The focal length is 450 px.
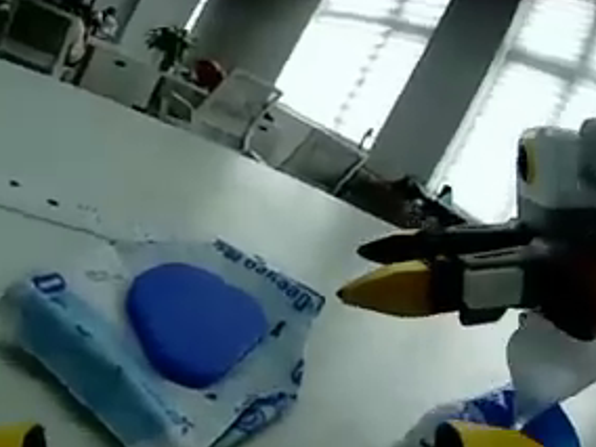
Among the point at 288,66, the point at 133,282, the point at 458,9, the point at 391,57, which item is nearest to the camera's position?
the point at 133,282

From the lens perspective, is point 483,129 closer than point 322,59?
Yes

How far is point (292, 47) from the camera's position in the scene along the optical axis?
172.17 inches

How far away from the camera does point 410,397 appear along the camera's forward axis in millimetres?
322

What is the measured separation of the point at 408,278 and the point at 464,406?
102 mm

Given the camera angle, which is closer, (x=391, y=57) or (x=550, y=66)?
(x=550, y=66)

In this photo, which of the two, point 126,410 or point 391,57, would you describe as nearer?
point 126,410

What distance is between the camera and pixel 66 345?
0.154 m

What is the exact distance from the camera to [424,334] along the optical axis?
1.624 feet

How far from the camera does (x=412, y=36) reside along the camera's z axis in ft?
10.887

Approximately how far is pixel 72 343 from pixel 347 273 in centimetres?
42.4

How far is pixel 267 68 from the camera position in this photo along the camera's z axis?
457.5 centimetres

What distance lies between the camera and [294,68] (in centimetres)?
437.8

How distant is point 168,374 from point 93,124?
18.81 inches

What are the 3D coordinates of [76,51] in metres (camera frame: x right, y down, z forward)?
(-1.360, -1.087, 2.360)

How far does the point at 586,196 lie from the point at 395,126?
3.030 m

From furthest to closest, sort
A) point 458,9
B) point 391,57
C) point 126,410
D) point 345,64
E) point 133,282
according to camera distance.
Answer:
point 345,64 > point 391,57 > point 458,9 > point 133,282 > point 126,410

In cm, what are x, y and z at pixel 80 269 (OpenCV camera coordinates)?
(-10.7, 2.3, 19.9)

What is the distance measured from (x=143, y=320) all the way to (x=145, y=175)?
310mm

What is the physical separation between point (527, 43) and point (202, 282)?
303.6 cm

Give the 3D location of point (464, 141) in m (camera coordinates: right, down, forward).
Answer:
(1.113, -0.535, 2.750)

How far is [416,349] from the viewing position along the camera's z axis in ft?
1.411

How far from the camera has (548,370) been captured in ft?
0.747
